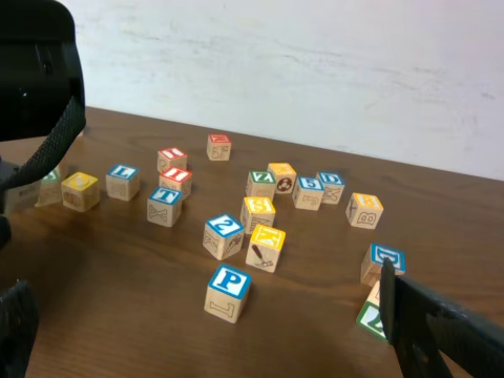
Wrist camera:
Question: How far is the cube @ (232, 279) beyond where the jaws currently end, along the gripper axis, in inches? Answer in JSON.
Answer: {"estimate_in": 5.9}

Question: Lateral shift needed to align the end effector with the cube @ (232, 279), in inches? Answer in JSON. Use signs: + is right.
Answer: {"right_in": 0.8}

